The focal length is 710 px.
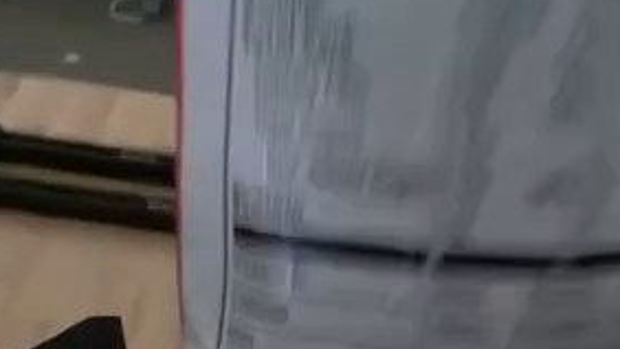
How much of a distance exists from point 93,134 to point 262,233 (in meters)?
0.568

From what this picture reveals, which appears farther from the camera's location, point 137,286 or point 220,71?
point 137,286

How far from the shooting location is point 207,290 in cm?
6.3

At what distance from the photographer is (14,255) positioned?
19.18 inches

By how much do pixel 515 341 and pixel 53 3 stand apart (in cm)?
288.7

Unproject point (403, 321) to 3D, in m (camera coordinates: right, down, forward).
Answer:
(0.008, 0.013, 0.062)

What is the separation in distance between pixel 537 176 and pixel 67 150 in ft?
1.791

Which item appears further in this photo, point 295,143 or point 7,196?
point 7,196

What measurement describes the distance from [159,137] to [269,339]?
56.5cm

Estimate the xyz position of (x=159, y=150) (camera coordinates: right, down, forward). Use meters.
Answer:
(-0.127, -0.020, 0.594)

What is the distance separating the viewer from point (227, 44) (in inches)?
2.27

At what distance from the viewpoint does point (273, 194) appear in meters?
0.060

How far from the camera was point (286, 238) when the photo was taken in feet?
0.199

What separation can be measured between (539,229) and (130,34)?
267.2 cm

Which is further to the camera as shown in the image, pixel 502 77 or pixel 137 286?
pixel 137 286

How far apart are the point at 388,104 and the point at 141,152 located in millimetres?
538

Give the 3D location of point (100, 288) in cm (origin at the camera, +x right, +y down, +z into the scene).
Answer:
(-14.4, 7.8, 47.6)

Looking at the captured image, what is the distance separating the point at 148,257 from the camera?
50.7cm

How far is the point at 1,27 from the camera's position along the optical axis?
8.173 feet

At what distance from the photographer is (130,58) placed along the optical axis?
96.73 inches

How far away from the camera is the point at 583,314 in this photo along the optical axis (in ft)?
0.213
